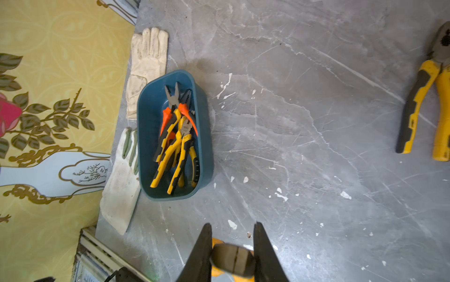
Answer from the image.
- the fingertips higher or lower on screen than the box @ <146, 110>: Lower
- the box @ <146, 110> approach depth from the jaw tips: 30.6 cm
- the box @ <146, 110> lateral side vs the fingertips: Left
